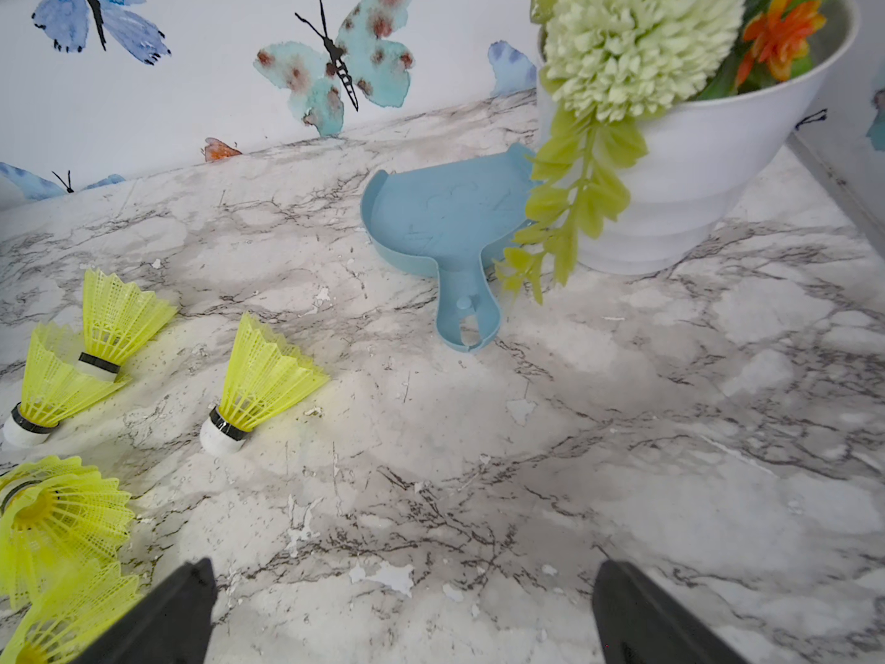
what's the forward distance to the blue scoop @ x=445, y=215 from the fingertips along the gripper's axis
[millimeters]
277 mm
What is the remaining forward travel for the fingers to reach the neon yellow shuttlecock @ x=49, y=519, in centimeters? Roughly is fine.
11 cm
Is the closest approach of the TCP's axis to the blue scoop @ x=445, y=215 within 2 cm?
no
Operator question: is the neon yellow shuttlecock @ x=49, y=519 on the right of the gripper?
no
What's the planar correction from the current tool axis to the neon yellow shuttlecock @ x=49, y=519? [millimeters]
left: 194 mm; down: 94 mm
